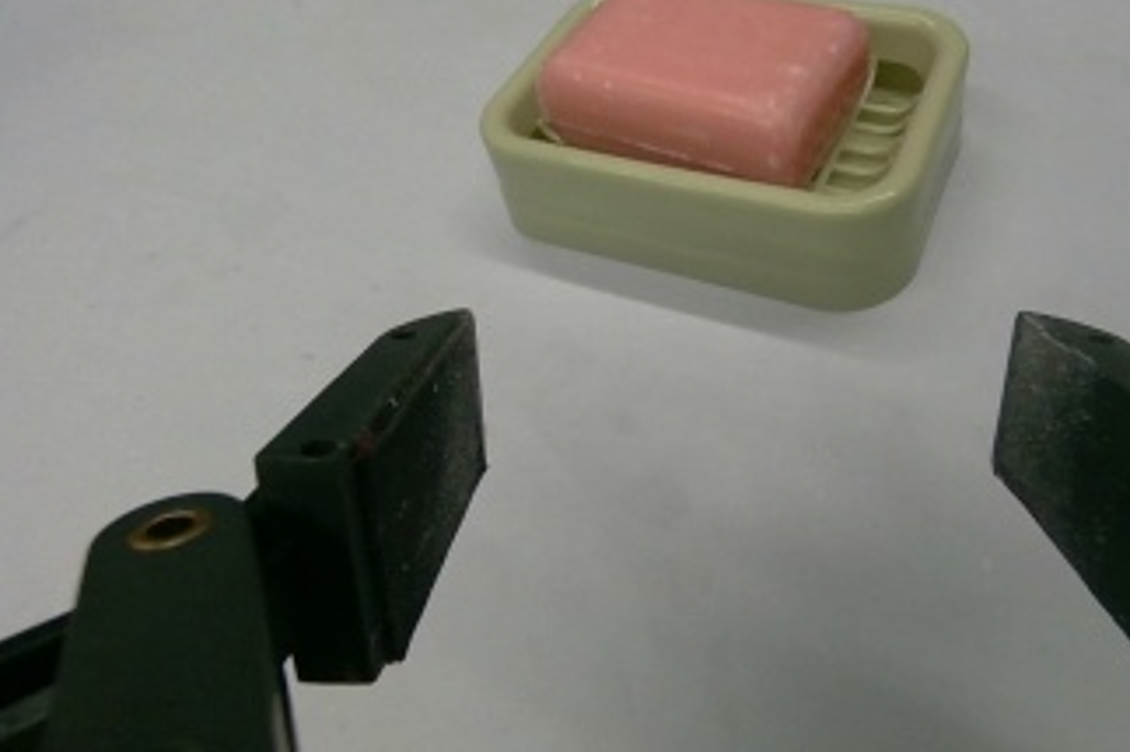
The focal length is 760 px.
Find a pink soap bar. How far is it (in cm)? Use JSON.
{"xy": [701, 75], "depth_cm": 18.7}
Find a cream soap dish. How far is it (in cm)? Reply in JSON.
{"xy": [760, 239], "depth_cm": 18.3}
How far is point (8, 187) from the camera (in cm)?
29.1
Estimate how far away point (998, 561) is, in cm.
15.0
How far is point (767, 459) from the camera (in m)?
0.171
